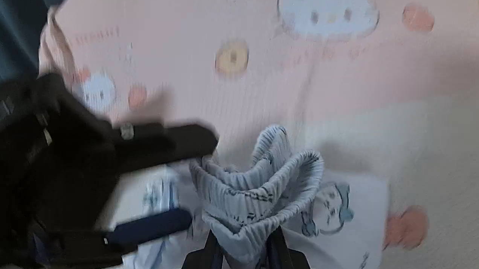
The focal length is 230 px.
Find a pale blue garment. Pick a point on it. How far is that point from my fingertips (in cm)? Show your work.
Where the fingertips would meet: pixel (247, 233), depth ≈ 12.9 cm
Pale blue garment: pixel (247, 204), depth ≈ 10.2 cm
Ahead = object depth − fingertip depth = 10.2 − 12.9 = -2.7 cm
Right of the fingertips ≈ 0.0 cm
Down from the fingertips ≈ -2.1 cm
Straight-line distance = √(ahead² + right² + down²) = √((-2.7)² + 0.0² + (-2.1)²) = 3.4 cm
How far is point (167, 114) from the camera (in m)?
0.400
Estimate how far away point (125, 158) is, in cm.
7.5
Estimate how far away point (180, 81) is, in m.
0.410
